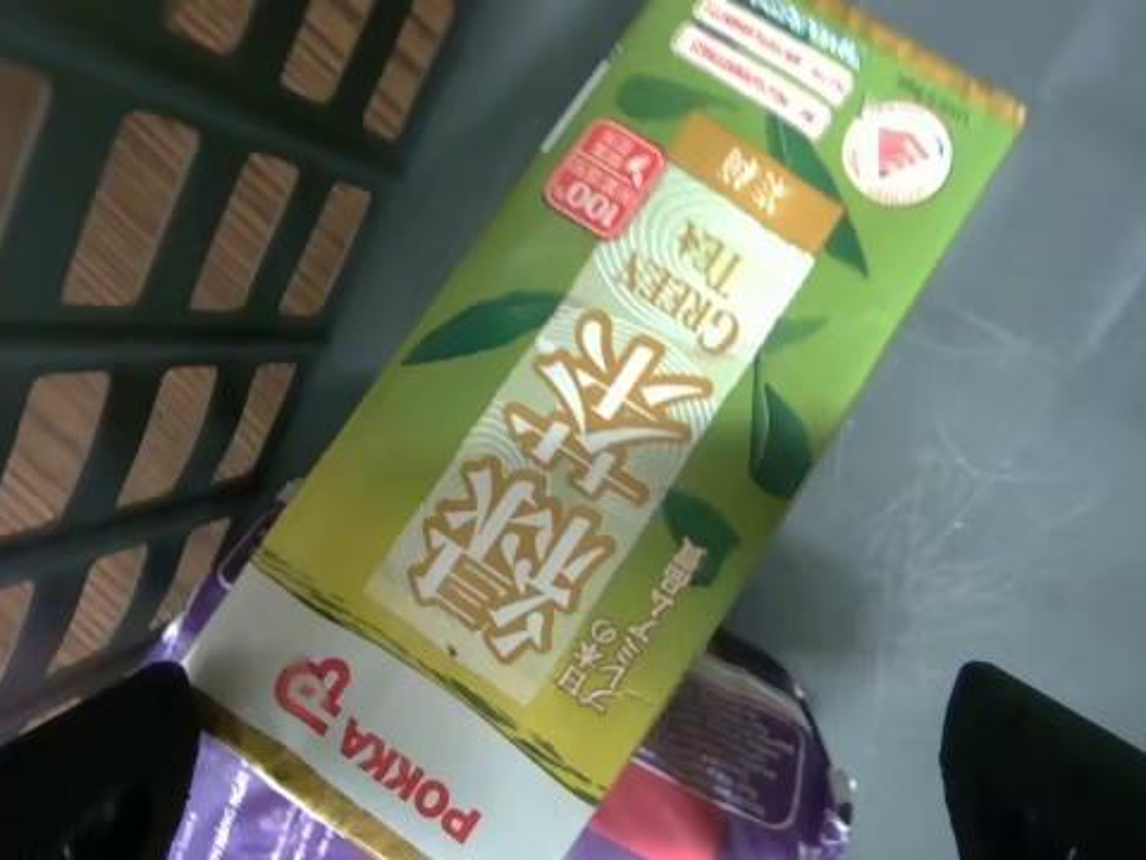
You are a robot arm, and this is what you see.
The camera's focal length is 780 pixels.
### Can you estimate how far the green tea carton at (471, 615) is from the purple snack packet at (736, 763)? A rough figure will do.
Approximately 0.06 meters

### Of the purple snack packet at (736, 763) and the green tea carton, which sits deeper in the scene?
The purple snack packet

